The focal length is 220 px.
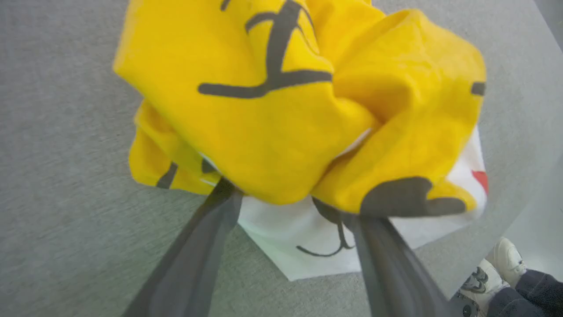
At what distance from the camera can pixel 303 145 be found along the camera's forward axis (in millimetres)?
70

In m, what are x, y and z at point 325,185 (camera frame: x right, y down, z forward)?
(0.017, 0.013, 0.081)

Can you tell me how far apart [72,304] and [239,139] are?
0.113 m

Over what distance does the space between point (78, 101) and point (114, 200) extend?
5.4 centimetres

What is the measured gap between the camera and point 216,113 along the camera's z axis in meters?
0.070

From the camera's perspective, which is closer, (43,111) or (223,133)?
(223,133)

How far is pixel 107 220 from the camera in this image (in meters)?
0.101

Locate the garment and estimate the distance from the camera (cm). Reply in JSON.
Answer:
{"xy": [272, 132], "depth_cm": 6.9}

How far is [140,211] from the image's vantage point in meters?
0.106

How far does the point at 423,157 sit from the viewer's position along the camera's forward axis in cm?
6.9

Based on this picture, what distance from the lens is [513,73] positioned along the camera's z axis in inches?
10.46

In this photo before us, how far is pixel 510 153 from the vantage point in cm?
23.1

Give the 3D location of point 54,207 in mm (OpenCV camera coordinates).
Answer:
(-106, 26, 95)

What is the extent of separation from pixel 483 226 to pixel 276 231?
23.9cm

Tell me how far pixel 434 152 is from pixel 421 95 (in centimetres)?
1.9

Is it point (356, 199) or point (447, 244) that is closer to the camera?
point (356, 199)

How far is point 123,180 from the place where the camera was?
10.6 cm

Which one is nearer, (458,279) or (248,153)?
(248,153)
